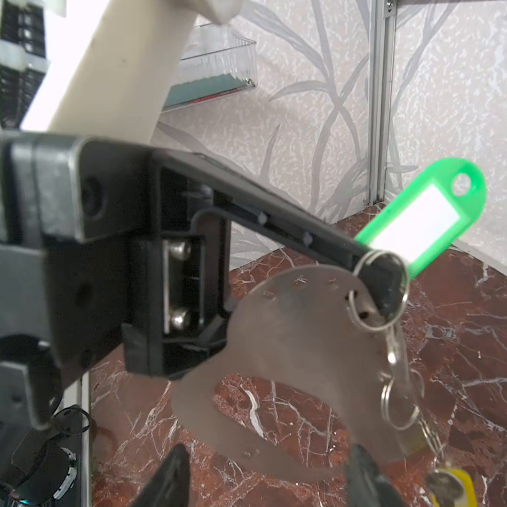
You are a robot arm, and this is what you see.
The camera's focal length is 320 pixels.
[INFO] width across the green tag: 2.1 centimetres
